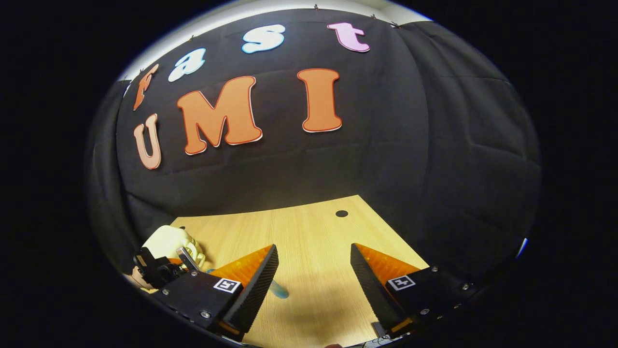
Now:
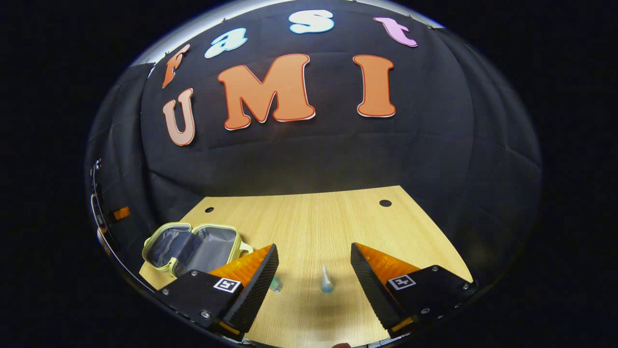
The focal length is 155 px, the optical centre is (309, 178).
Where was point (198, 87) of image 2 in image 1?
[163, 111]
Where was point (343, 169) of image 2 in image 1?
[296, 184]
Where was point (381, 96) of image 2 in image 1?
[325, 110]
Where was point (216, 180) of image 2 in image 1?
[184, 202]
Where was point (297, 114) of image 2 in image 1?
[246, 137]
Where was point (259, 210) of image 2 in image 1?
[224, 229]
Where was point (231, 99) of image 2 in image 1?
[188, 125]
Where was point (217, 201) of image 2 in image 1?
[187, 220]
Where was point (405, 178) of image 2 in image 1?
[362, 187]
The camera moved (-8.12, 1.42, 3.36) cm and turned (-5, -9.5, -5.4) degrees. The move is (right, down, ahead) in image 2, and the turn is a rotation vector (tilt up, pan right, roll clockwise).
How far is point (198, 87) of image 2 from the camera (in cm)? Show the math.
Match in image 1: (163, 111)
Lens distortion: too large to triangulate
Depth by eye: about 43.1 cm
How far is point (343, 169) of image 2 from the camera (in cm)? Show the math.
Match in image 1: (296, 184)
Lens distortion: small
Without the rotation = (296, 184) rotated by (5, 9.5, 5.4) degrees = (322, 170)
Disparity in x = 322 - 343 = -21 px
Pixels from centre = 322 - 309 = 13 px
Depth = (focal length * move right - pixels from centre * move ahead) / disparity = (155 * (-8.12) - 13 * 3.36) / (-21) = (-1258.6 - 43.68) / (-21) = -1302.28 / (-21) = 62.0 cm
